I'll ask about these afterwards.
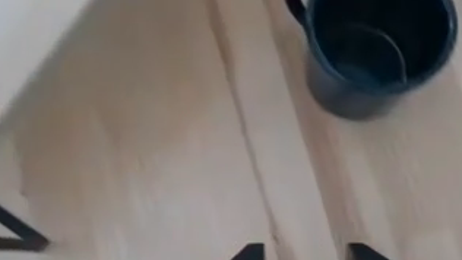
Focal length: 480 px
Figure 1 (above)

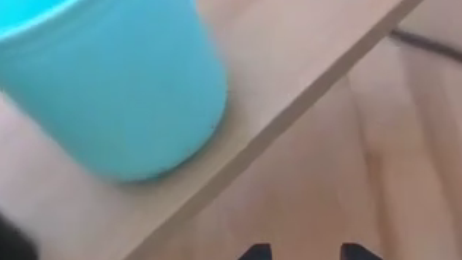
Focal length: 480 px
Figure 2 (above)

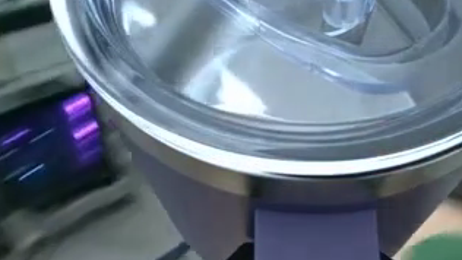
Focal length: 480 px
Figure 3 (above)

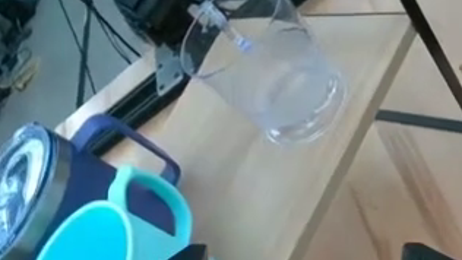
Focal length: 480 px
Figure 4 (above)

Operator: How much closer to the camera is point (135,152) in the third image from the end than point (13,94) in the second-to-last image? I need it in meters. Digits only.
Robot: 2.310
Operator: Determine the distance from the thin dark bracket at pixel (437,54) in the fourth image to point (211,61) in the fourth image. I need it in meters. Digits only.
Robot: 0.161
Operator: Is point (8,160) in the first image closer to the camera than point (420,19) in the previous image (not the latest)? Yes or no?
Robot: No.
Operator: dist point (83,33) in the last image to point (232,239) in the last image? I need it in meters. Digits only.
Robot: 4.093
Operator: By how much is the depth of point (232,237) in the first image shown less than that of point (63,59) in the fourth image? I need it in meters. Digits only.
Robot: 3.719
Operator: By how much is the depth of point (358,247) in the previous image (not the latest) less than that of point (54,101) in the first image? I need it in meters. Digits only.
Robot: 0.336
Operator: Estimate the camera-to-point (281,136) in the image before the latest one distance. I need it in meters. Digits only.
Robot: 0.079
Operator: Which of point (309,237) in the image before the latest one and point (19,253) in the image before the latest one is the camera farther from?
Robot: point (19,253) in the image before the latest one
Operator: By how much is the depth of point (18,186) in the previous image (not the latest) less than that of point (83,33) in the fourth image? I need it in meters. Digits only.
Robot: 1.740
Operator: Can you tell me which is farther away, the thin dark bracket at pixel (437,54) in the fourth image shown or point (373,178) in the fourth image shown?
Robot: point (373,178) in the fourth image shown
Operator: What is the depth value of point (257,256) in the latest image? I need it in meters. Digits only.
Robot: 0.282
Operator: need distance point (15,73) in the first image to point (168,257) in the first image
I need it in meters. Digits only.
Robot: 0.183
